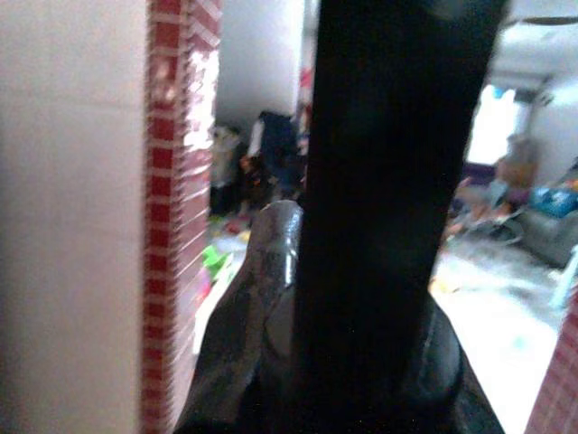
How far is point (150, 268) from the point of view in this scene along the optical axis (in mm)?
672

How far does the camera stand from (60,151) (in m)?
0.643

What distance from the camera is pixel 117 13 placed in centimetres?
55.7

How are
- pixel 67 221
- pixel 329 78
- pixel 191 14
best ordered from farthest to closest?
1. pixel 67 221
2. pixel 191 14
3. pixel 329 78

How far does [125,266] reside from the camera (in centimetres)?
68.2

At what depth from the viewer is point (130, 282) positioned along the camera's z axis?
0.689 meters

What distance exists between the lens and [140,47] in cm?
56.6

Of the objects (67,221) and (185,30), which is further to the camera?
(67,221)

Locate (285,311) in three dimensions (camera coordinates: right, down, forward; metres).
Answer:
(-0.001, 0.016, 0.063)

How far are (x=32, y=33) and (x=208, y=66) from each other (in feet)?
0.891

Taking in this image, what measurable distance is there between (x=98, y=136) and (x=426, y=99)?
0.679 meters

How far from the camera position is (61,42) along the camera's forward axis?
0.587 meters

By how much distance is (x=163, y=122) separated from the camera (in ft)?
1.946

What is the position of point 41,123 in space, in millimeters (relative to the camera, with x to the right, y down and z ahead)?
(-427, -156, 634)

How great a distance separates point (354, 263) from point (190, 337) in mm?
809

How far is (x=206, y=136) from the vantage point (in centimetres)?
70.6

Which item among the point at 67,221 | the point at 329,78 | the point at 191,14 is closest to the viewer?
the point at 329,78

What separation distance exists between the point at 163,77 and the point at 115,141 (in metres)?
0.141

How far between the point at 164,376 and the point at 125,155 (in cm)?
43.1

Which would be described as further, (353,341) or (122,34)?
(122,34)

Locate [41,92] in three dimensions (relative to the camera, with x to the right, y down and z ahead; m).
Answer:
(-0.418, -0.204, 0.620)

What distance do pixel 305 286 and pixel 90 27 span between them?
0.673 meters
